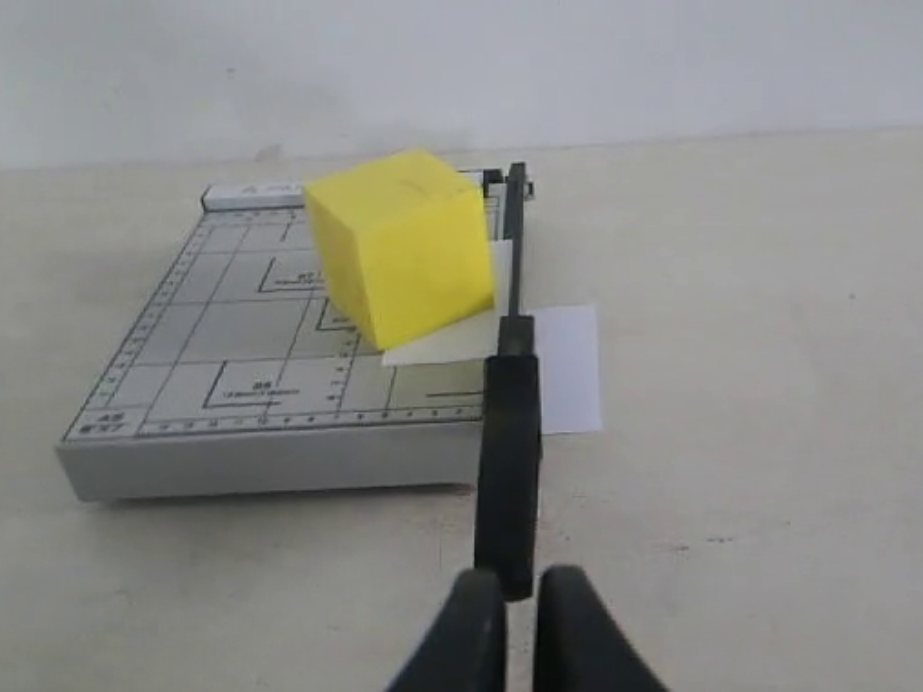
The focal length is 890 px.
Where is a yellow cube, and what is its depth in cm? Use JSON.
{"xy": [396, 220], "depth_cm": 37.4}
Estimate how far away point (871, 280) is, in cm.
49.2
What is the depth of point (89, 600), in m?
0.349
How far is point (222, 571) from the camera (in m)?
0.357
